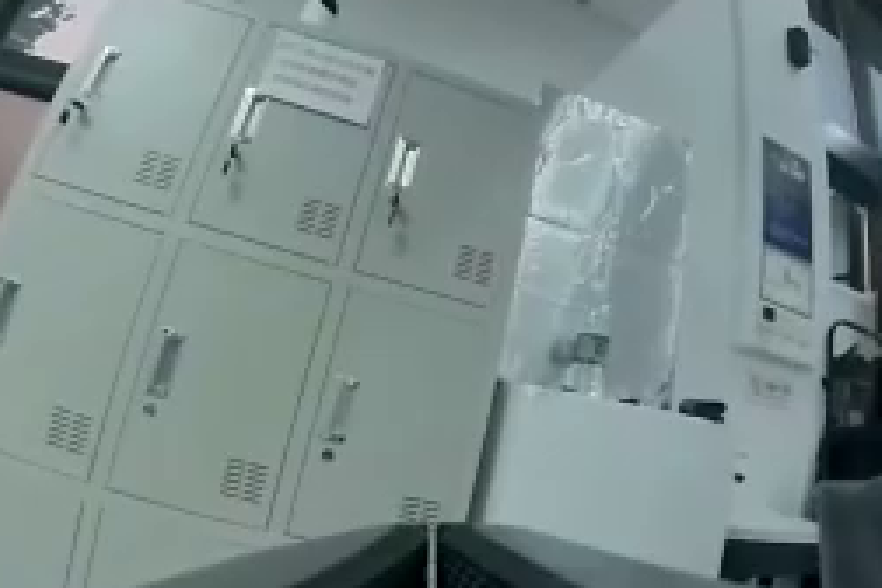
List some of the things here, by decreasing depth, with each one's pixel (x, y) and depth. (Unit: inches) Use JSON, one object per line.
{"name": "framed wall poster", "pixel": [785, 176], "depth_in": 72.8}
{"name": "grey metal locker", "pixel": [446, 211], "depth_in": 37.8}
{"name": "grey metal locker", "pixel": [285, 173], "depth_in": 35.4}
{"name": "grey metal locker", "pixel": [407, 386], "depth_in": 34.4}
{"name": "grey metal locker", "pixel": [225, 351], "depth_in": 32.0}

